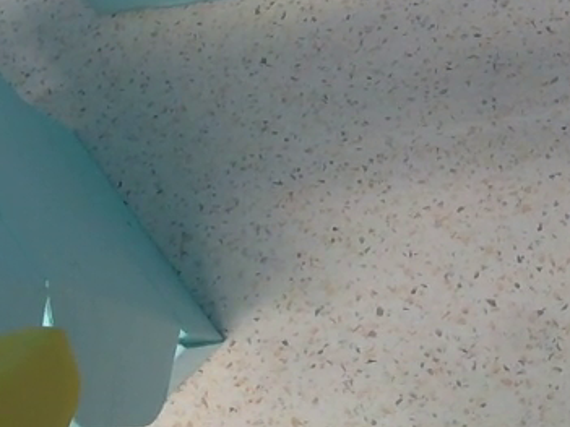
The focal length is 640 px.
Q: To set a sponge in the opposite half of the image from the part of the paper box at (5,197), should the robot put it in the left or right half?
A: right
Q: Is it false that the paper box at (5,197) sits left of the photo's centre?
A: no
